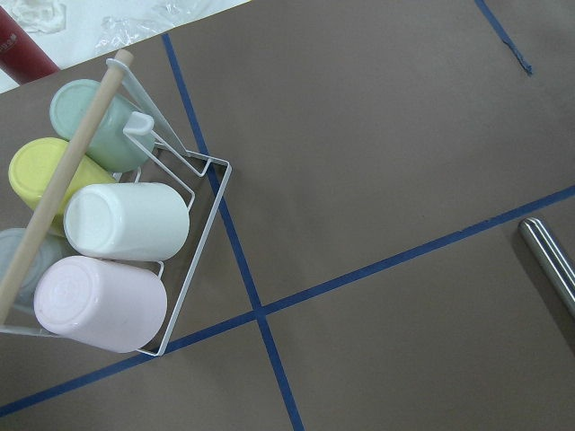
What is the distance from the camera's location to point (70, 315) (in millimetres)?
295

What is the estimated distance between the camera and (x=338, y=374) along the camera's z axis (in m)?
0.420

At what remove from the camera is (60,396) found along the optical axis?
0.438 meters

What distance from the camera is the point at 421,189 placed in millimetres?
471

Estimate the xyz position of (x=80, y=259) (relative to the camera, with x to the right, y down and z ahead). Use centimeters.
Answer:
(-15.5, 3.1, 31.1)

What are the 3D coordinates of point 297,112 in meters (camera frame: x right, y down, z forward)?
(0.012, -0.130, 0.514)

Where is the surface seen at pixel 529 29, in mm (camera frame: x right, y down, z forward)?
(303, -237, 521)

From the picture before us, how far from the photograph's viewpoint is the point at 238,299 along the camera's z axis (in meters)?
0.452

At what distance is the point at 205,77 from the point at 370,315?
359mm

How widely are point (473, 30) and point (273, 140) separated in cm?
29.2

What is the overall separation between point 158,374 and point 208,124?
29.5 cm

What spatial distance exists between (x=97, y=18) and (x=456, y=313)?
744 millimetres

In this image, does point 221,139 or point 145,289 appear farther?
point 221,139

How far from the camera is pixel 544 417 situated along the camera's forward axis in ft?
1.288

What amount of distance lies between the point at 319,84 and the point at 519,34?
258 mm

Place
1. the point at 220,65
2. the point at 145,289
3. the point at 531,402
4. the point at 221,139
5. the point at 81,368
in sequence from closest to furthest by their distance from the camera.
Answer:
the point at 145,289, the point at 531,402, the point at 81,368, the point at 221,139, the point at 220,65

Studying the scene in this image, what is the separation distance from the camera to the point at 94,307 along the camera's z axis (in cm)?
29.7

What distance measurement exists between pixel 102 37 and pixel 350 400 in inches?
27.28

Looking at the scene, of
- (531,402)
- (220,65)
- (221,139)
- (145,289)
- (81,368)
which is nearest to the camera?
(145,289)

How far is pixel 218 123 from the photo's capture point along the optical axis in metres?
0.519

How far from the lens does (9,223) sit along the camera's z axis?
1.652ft

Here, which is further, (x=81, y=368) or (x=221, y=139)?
(x=221, y=139)
